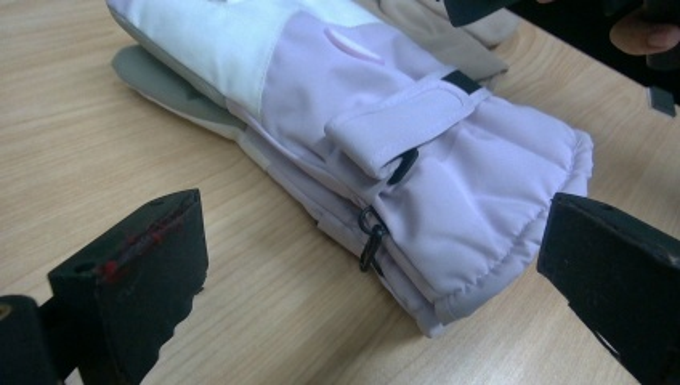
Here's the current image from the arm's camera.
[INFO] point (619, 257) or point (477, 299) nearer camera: point (619, 257)
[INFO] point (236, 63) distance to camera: 16 cm
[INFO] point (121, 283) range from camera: 6 cm
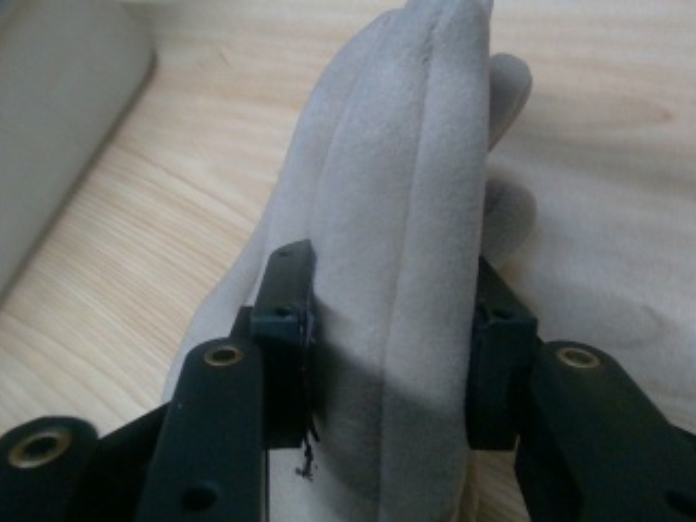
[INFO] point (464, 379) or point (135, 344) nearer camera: point (464, 379)
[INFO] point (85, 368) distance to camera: 19 cm
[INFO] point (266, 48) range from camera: 23 cm
